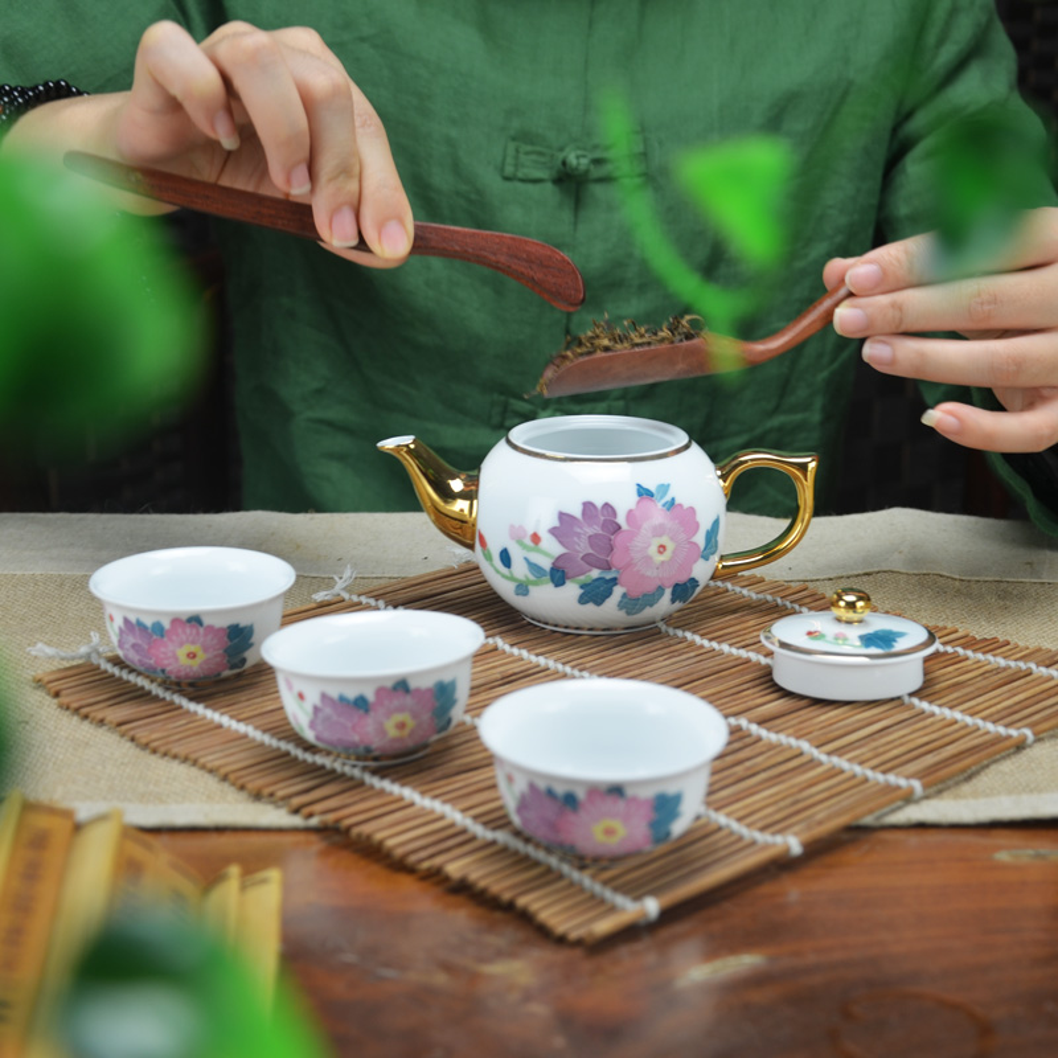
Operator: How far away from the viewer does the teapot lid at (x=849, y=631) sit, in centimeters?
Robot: Depth: 62.5 centimeters.
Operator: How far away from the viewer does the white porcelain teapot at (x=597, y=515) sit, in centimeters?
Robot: Depth: 64.8 centimeters.
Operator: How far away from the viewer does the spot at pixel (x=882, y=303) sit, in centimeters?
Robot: Depth: 70.6 centimeters.
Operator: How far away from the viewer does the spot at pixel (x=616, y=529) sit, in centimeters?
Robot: Depth: 64.8 centimeters.
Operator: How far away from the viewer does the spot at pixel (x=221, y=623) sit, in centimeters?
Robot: Depth: 61.2 centimeters.
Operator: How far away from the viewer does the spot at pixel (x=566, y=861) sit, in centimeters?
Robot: Depth: 51.7 centimeters.
